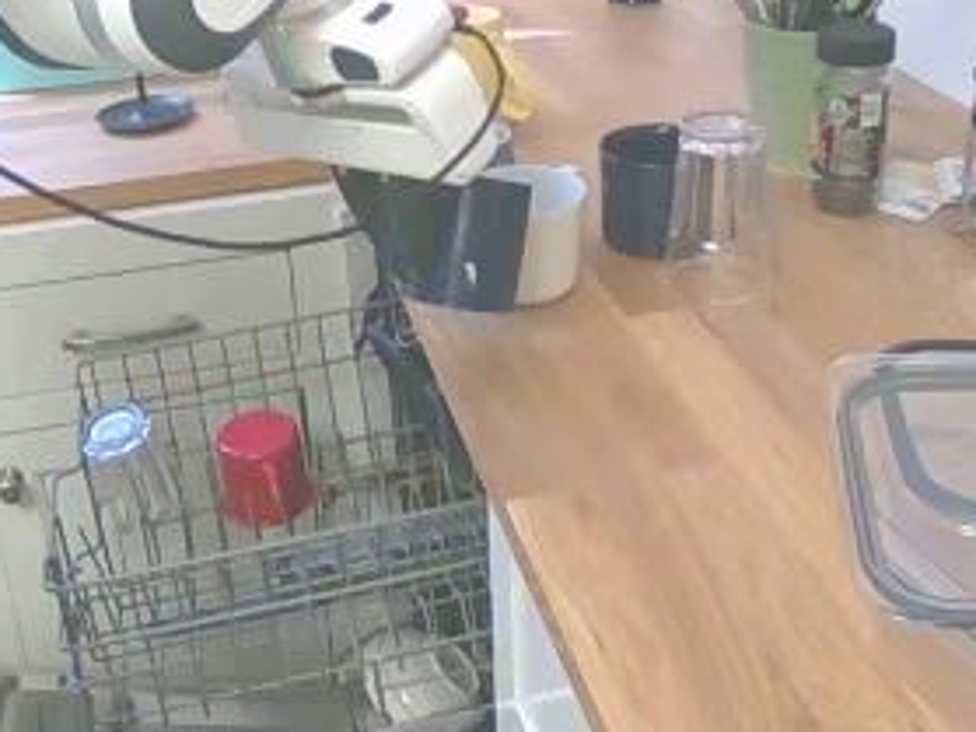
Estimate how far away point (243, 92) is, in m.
0.902
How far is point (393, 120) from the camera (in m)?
0.825
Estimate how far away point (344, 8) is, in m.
0.796
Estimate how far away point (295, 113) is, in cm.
88.1
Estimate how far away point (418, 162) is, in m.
0.832
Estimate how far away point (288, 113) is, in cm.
88.5
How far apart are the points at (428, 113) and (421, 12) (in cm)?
6.1
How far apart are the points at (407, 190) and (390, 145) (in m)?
0.055
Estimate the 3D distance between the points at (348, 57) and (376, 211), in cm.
15.5
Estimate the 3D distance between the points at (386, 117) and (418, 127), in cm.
2.7
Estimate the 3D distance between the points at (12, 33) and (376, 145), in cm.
22.3
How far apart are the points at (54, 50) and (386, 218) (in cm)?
25.4
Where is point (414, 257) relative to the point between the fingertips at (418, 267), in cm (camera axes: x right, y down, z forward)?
-0.2, -0.8, -2.7
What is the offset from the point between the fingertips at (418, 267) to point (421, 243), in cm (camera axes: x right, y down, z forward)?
0.3, -1.8, -2.5
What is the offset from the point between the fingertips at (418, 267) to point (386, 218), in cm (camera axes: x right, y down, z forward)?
-2.1, -3.4, -2.2
